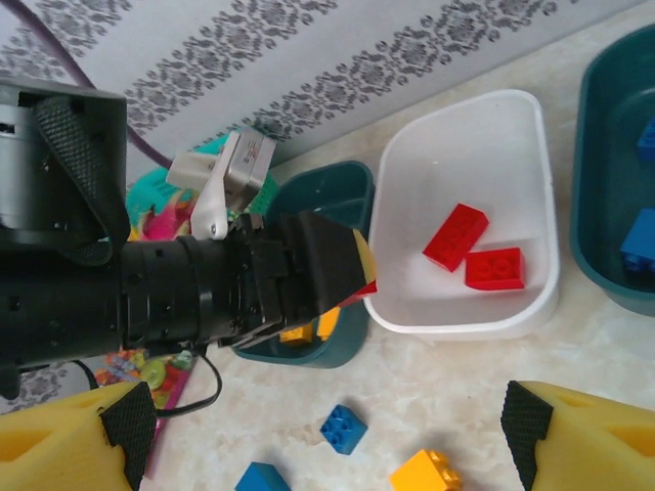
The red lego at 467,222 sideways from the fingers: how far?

13.6 cm right

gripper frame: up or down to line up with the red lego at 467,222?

Down

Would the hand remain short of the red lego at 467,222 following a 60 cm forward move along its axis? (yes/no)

No

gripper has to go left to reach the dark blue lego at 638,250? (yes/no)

No

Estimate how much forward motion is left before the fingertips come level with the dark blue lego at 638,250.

Approx. 18.8 cm

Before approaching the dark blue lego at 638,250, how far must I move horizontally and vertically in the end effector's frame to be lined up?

22.3 cm right, 5.2 cm down

